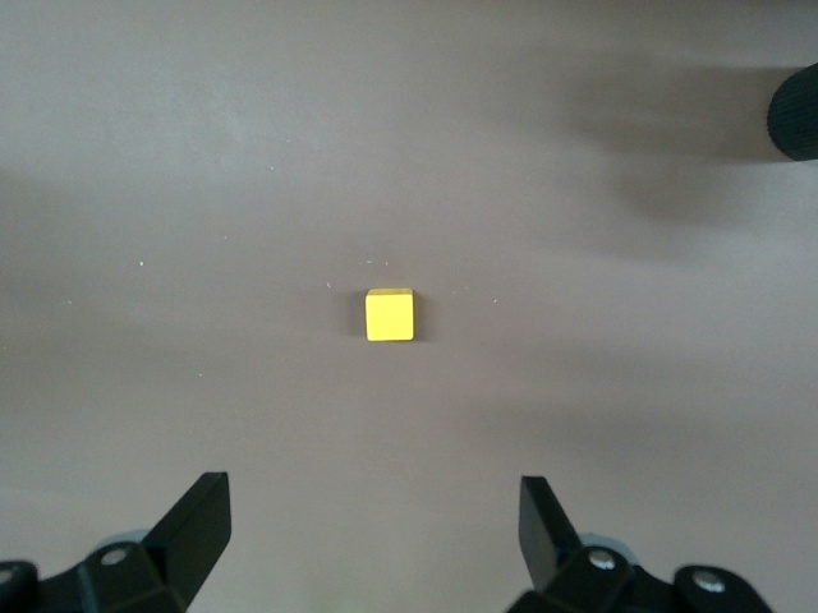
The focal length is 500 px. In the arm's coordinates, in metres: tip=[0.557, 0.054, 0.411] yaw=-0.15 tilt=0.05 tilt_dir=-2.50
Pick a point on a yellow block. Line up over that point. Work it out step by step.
Yellow block: pixel (390, 307)
Going straight down, the gripper lands at: (411, 313)
Gap right in the picture ≈ -0.021 m
Gap up in the picture ≈ 0.007 m
Picture right, in the arm's axes = (cos(yaw), sin(yaw)) = (cos(-0.15), sin(-0.15)) = (0.989, -0.149)
Picture up, in the arm's axes = (-sin(yaw), cos(yaw)) = (0.149, 0.989)
Move = gap right * picture right + gap up * picture up = -0.021 * (0.989, -0.149) + 0.007 * (0.149, 0.989) = (-0.020, 0.010) m
Goal = tip + move = (0.557, 0.054) + (-0.020, 0.010) = (0.537, 0.064) m
Length of the move = sqrt((-0.020)^2 + 0.010^2) = 0.022 m
Lined up before moving (within 0.02 m)? 0.022 >= 0.02, so no
